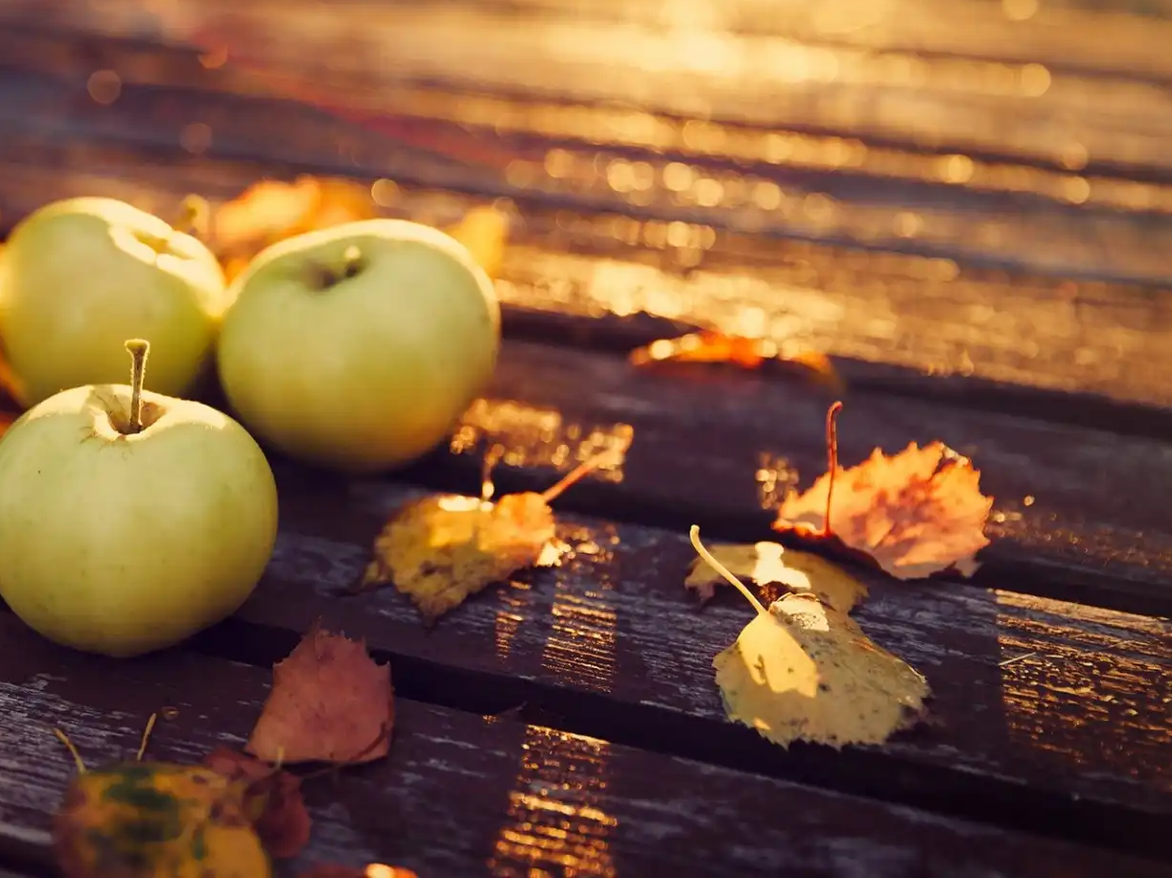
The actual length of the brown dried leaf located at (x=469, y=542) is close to 0.072 m.
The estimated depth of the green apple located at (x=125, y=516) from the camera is 0.402 m.
